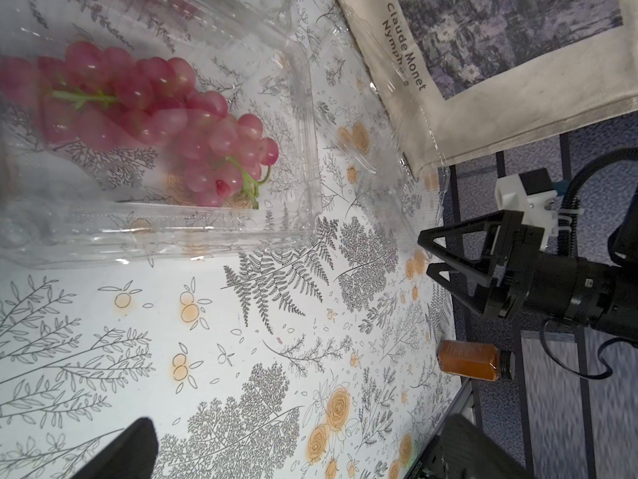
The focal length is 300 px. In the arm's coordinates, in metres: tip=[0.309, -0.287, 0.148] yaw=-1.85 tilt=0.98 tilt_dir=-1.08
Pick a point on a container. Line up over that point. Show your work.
Container: at (62, 205)
Going straight down, the gripper lands at: (145, 372)
Offset right in the picture ≈ -0.049 m
Offset up in the picture ≈ 0.087 m
Picture right, in the arm's axes = (cos(yaw), sin(yaw)) = (cos(-1.85), sin(-1.85)) = (-0.276, -0.961)
Picture up, in the arm's axes = (-sin(yaw), cos(yaw)) = (0.961, -0.276)
Move = offset right · picture right + offset up · picture up = -0.049 · (-0.276, -0.961) + 0.087 · (0.961, -0.276) = (0.097, 0.023) m
Target = tip + move = (0.309, -0.287) + (0.097, 0.023) = (0.406, -0.264) m
Length of the move = √(0.097² + 0.023²) = 0.100 m
Lined up before the move (within 0.02 m)? 0.100 ≥ 0.02, so no
